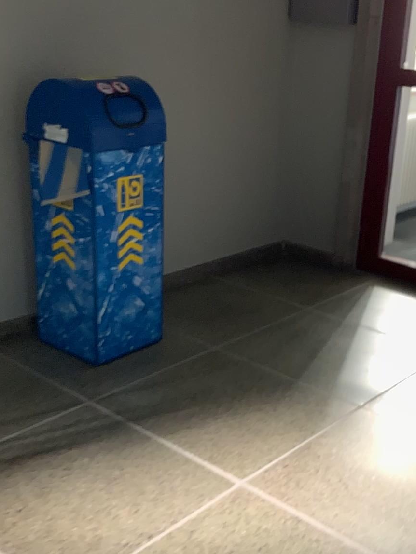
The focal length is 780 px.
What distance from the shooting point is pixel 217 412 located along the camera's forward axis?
2.78 meters

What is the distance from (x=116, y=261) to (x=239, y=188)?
1456 mm

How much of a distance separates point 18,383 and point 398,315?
1.81 m

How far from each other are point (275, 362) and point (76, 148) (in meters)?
1.15

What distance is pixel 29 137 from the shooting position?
3.03 metres

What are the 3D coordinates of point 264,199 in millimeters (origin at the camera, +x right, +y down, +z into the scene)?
(324, -445, 4460)

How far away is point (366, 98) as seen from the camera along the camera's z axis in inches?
159

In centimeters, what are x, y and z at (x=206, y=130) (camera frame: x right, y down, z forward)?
(-1, -74, 397)

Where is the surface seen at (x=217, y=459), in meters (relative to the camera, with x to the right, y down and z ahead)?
(0.03, 0.59, 2.50)

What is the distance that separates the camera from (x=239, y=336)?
3398mm

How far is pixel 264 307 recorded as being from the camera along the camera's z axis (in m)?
3.74

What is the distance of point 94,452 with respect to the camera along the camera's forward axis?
8.27ft

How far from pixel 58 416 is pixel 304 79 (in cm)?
243

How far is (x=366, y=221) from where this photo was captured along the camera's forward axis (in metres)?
4.23

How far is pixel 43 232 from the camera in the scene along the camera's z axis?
10.2 ft

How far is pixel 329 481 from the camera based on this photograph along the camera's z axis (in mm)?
2391
